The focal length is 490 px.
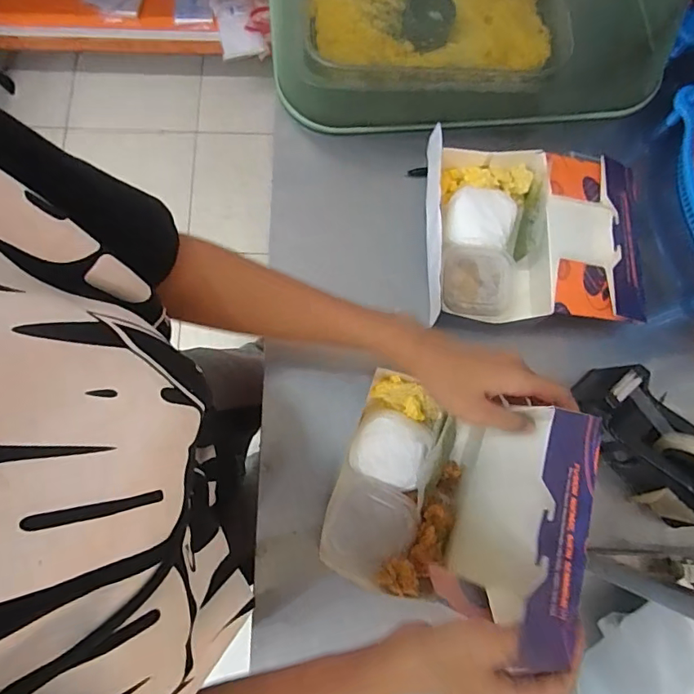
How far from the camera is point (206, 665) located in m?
0.297

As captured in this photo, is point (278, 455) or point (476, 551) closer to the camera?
point (476, 551)

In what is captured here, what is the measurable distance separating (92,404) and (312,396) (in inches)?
13.42

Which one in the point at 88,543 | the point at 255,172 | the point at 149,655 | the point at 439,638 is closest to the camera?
the point at 88,543

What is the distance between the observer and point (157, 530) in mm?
244

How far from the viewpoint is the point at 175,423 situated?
10.01 inches

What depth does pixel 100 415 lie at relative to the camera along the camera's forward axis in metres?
0.222

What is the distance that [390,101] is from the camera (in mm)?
542

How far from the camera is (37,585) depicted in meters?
0.178

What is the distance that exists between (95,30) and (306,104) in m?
1.106

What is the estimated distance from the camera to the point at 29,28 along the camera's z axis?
1.261 m

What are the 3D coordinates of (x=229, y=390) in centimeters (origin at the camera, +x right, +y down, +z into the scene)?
(-14.5, 5.4, 59.5)

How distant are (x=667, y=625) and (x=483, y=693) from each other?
0.175 meters

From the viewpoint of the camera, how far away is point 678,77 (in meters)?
0.593

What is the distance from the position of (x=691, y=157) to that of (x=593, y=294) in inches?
7.37

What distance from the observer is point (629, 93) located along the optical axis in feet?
1.764

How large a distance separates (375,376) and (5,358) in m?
0.323

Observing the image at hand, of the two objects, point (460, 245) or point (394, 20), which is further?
point (394, 20)

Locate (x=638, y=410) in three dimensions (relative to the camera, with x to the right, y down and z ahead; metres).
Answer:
(0.264, 0.057, 0.439)

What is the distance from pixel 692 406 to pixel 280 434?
479 millimetres

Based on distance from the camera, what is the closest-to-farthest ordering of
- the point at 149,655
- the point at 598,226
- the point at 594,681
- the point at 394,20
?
1. the point at 149,655
2. the point at 594,681
3. the point at 598,226
4. the point at 394,20

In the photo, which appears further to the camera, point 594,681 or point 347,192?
point 347,192

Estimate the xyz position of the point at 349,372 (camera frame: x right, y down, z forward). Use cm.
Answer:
(0.2, 2.7, 51.6)
